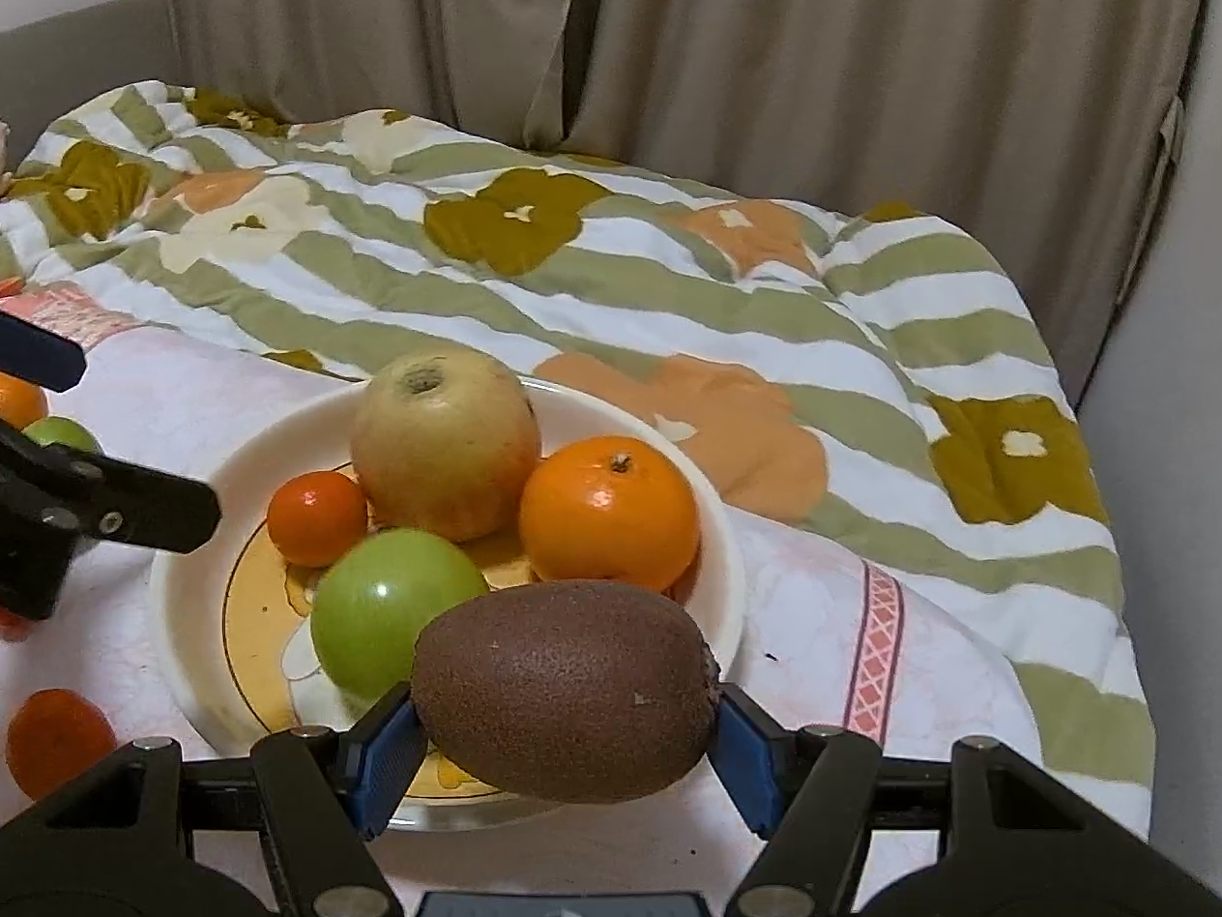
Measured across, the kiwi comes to 0.055m.
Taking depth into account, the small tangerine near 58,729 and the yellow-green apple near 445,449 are 0.158m apart.
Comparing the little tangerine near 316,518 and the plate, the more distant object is the little tangerine.
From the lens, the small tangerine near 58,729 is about 0.174m away.
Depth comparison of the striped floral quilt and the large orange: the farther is the striped floral quilt.
